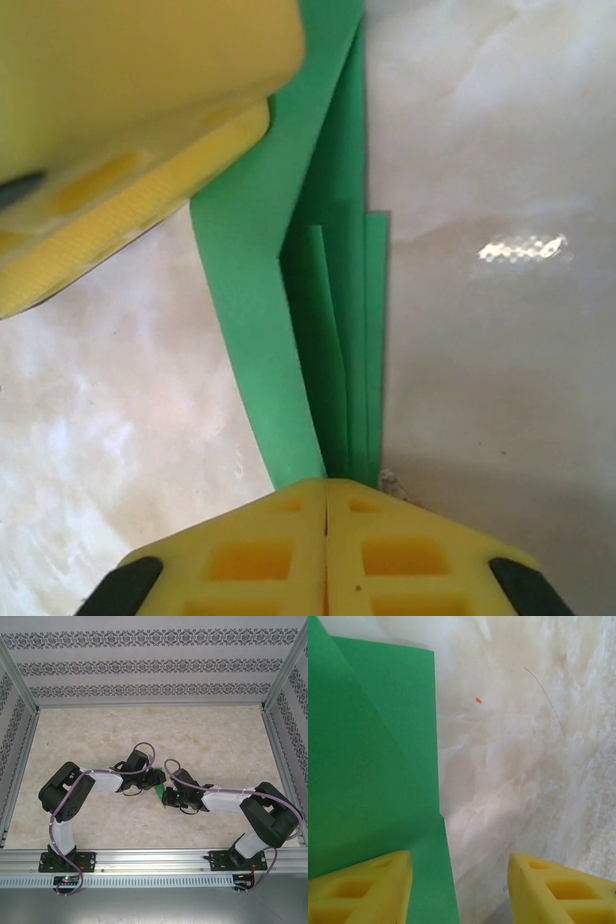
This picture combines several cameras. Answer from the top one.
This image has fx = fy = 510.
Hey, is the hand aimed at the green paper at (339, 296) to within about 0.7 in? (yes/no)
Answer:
No
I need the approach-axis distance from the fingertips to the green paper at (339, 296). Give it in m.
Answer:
I'd say 0.015 m.
